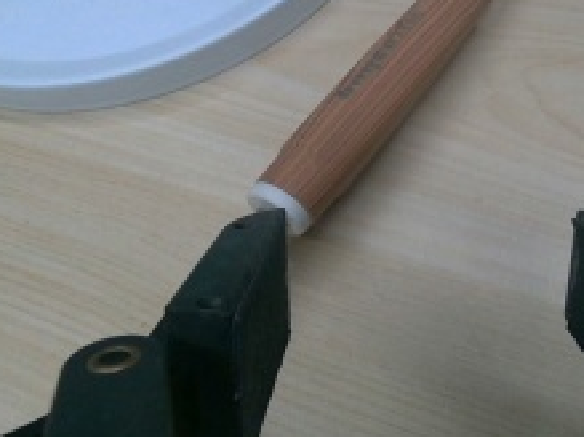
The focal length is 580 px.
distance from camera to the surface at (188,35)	8 inches
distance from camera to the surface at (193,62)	8 inches
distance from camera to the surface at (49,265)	7 inches
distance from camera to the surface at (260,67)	8 inches
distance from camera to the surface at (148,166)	7 inches
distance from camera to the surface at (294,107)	7 inches
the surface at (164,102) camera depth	8 inches
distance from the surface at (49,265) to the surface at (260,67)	3 inches
